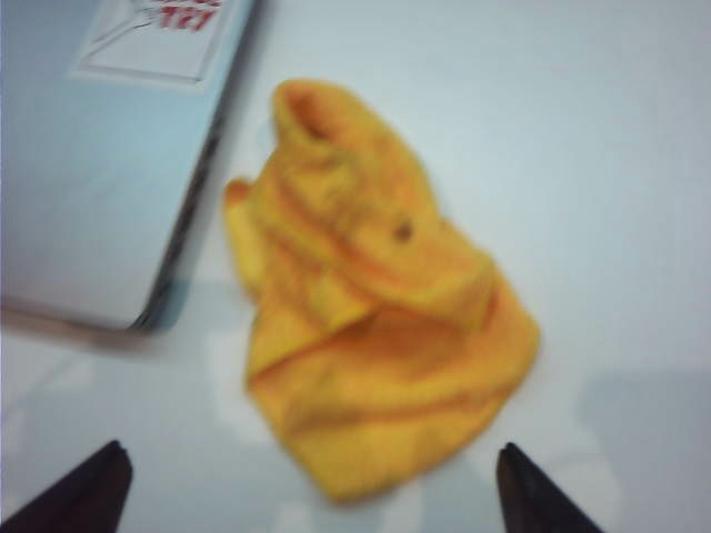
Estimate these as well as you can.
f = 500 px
<question>From the viewpoint of this shot, is the crumpled orange-yellow rag at (366,321) under 0.4 meters away?</question>
<answer>Yep.</answer>
<question>From the viewpoint of this shot, is the surface at (180,334) under 0.2 meters away?</question>
<answer>Nope.</answer>
<question>From the viewpoint of this shot, is the surface at (667,475) under 0.55 meters away?</question>
<answer>Yep.</answer>
<question>From the viewpoint of this shot, is the surface at (397,198) under 0.1 meters away?</question>
<answer>Nope.</answer>
<question>From the viewpoint of this shot, is the surface at (558,53) under 0.2 meters away?</question>
<answer>Nope.</answer>
<question>From the viewpoint of this shot, is the surface at (370,94) under 0.6 meters away?</question>
<answer>Yep.</answer>
<question>What is the distance between the crumpled orange-yellow rag at (366,321) and the surface at (370,94), measured point to point?</question>
<answer>0.144 meters.</answer>
